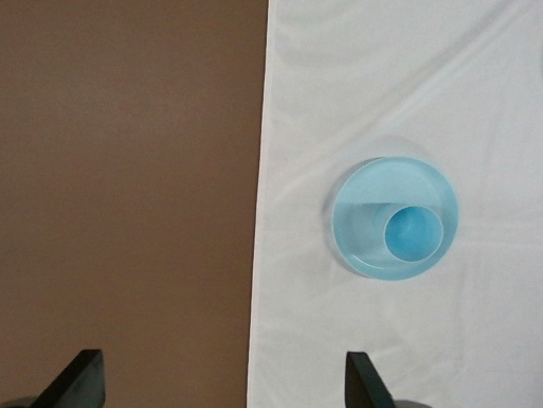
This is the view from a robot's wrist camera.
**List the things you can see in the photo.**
A light blue plate, a light blue cup, a white cloth, a plain brown surface and two dark gripper fingers are in view.

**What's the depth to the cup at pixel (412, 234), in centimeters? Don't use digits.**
Fifty-eight centimetres

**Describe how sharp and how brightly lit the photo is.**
The photo is fairly sharp, with soft, even and slightly dim lighting.

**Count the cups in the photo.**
There is one cup.

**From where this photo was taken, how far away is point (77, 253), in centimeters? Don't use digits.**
Sixty-one centimetres

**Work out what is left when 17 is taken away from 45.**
28

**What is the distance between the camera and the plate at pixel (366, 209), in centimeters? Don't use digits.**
Sixty-one centimetres

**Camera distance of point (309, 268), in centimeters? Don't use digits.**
Sixty-three centimetres

